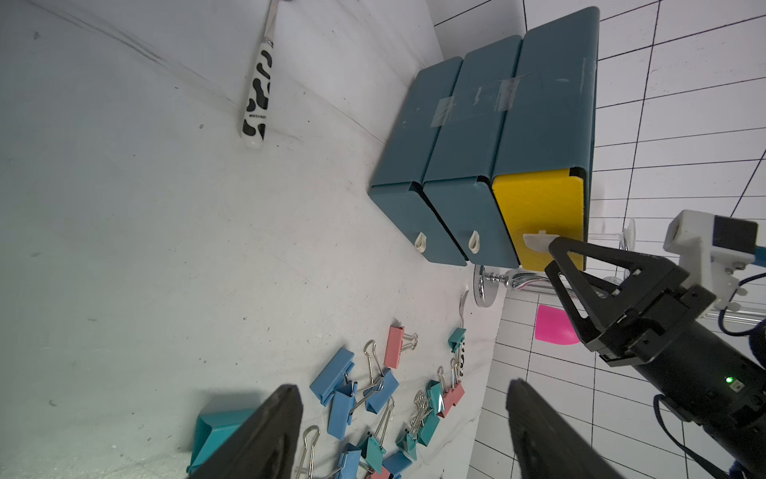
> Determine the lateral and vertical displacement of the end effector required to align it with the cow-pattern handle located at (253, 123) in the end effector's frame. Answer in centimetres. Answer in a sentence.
To center the cow-pattern handle located at (253, 123) on the tool axis, the gripper moves 11.0 centimeters to the left and 7.0 centimeters up.
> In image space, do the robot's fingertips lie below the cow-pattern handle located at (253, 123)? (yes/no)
Yes.
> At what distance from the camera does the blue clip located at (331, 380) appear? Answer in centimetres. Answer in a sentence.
From the look of it, the blue clip located at (331, 380) is 28.1 centimeters from the camera.
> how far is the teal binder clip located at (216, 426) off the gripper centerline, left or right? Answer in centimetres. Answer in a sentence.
The off-center distance of the teal binder clip located at (216, 426) from the gripper centerline is 12.7 centimeters to the left.
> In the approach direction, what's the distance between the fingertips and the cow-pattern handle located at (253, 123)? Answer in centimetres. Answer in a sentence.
The approach-axis offset between the TCP and the cow-pattern handle is 16.2 centimeters.
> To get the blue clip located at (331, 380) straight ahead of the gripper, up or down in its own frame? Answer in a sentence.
In gripper coordinates, pointing straight at the blue clip located at (331, 380) requires the gripper to move down.
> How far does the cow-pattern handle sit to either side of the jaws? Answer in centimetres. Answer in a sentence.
I need to move sideways to line up with the cow-pattern handle, and the move is 11.0 centimeters to the left.
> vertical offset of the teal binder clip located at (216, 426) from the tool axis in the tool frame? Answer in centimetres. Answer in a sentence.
The TCP, moving up or down in gripper coordinates to center on the teal binder clip located at (216, 426), needs to go 10.7 centimeters down.
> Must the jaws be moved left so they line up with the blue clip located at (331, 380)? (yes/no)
Yes
